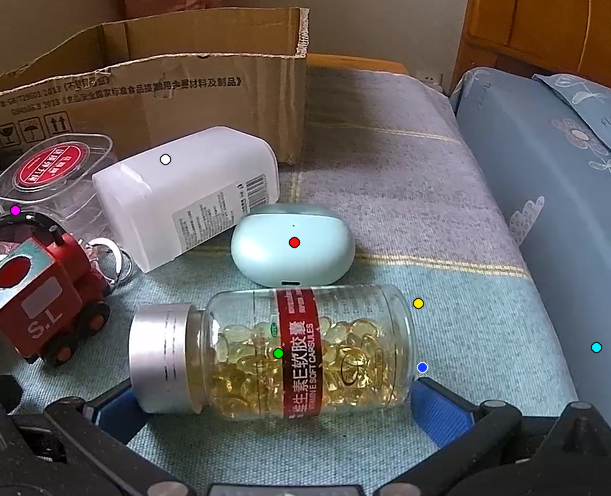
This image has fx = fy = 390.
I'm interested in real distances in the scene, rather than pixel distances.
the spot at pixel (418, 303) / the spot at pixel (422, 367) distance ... 0.04 meters.
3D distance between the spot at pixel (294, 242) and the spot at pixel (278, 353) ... 0.07 meters.
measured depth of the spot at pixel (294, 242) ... 0.18 meters.
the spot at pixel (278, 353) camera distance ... 0.12 meters.
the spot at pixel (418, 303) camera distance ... 0.19 meters.
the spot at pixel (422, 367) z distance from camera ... 0.16 meters.
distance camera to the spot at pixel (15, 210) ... 0.17 meters.
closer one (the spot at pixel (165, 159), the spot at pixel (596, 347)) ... The spot at pixel (165, 159).
